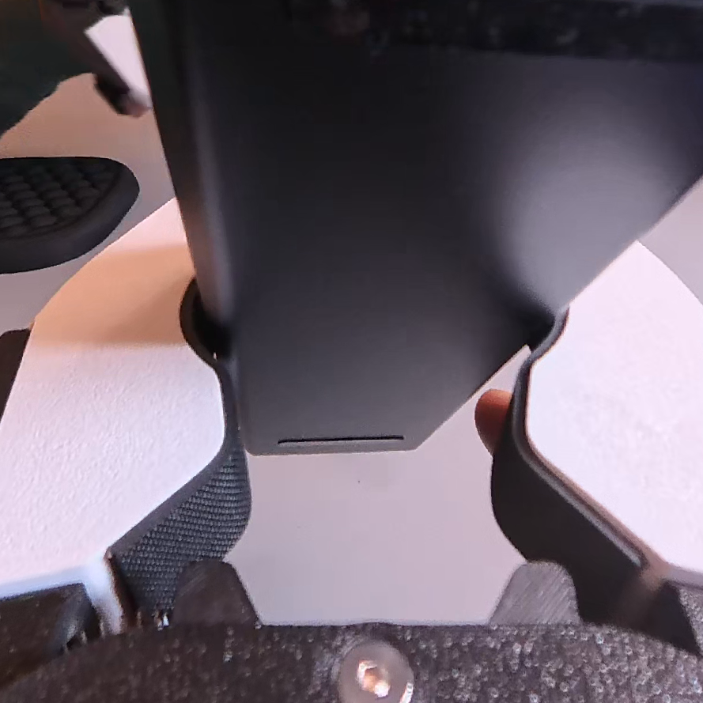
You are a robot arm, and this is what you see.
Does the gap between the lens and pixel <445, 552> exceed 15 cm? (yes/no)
yes
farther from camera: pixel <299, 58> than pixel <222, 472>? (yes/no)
no
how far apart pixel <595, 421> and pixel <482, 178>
3.5 cm
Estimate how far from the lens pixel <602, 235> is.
7.0 cm
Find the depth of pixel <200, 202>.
6.4 cm
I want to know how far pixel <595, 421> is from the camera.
7.8 cm
